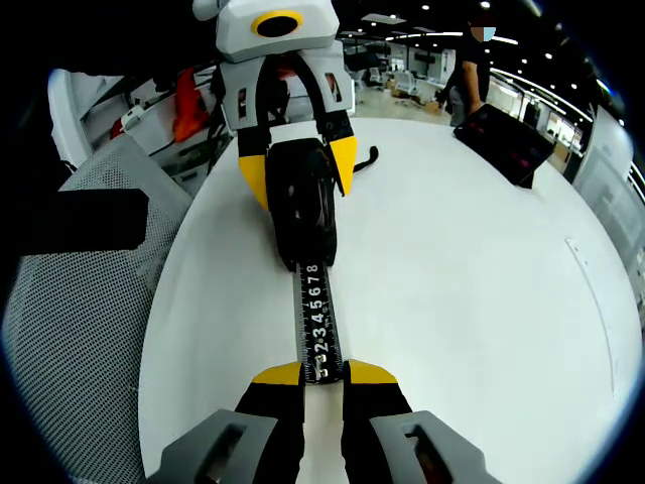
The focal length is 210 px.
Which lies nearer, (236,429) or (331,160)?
(236,429)

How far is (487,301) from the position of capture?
142 mm

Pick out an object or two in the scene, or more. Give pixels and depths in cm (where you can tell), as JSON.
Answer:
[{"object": "tape measure", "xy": [305, 217], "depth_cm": 14.0}, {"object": "blade", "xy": [317, 313], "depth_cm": 13.6}, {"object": "chair", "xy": [81, 292]}, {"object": "tablet", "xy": [504, 141]}]

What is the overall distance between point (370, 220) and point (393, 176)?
9.4cm

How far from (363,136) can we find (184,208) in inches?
13.08

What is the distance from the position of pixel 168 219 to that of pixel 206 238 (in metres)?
0.099

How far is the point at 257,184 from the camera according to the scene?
156 millimetres

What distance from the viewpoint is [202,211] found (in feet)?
0.781

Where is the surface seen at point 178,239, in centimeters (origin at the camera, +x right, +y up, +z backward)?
(-17.3, 2.0, -20.9)

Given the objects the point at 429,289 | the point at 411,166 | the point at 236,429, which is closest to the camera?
the point at 236,429

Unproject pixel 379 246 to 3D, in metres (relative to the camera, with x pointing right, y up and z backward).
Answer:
(0.048, 0.009, -0.185)

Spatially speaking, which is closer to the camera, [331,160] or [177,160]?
[331,160]

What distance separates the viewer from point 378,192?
0.234m

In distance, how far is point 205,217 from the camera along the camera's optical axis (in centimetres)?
23.0

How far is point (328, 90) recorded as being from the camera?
124 millimetres

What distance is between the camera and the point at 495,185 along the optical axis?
251 mm

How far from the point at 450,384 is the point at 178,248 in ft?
0.933

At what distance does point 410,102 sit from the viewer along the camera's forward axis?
9.557 ft
